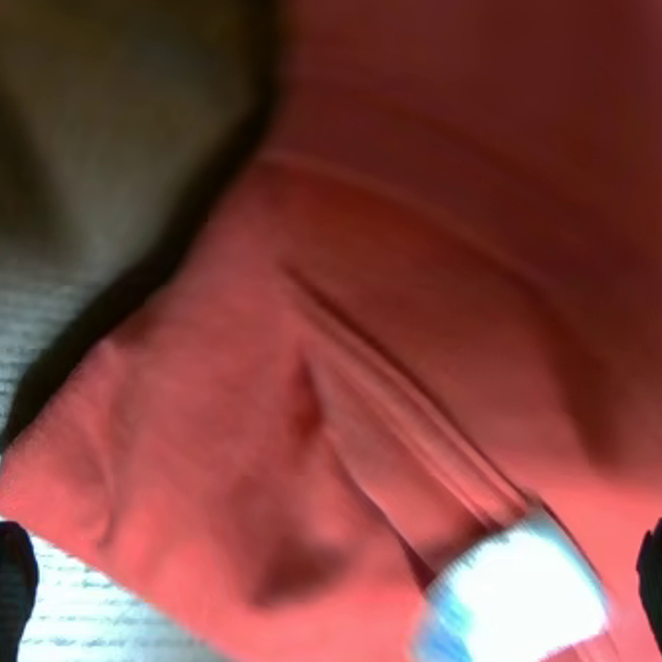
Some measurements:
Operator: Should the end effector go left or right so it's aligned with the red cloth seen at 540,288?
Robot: Right
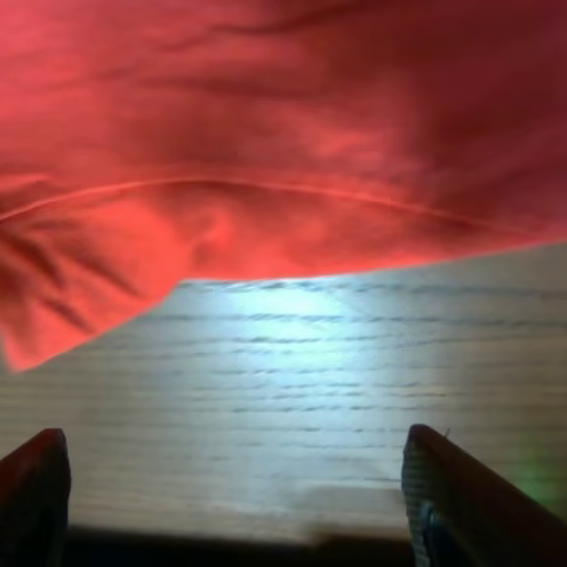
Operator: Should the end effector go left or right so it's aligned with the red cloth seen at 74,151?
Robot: Left
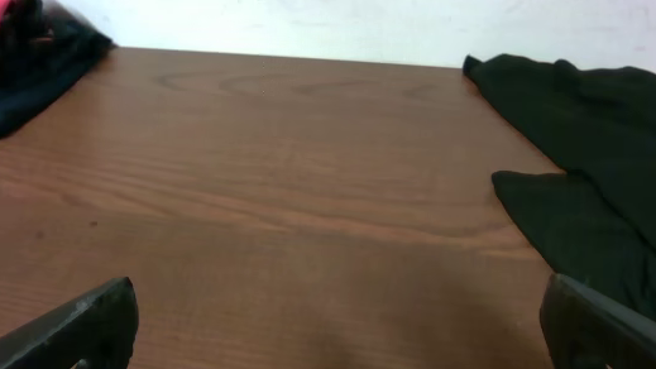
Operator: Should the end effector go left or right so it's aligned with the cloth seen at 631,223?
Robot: Right
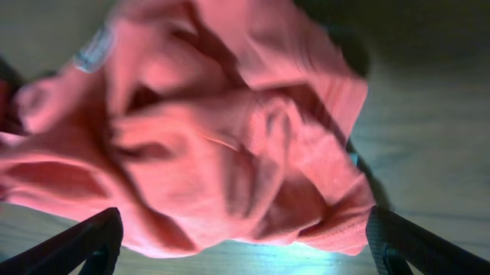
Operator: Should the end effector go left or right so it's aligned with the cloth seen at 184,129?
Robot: Left
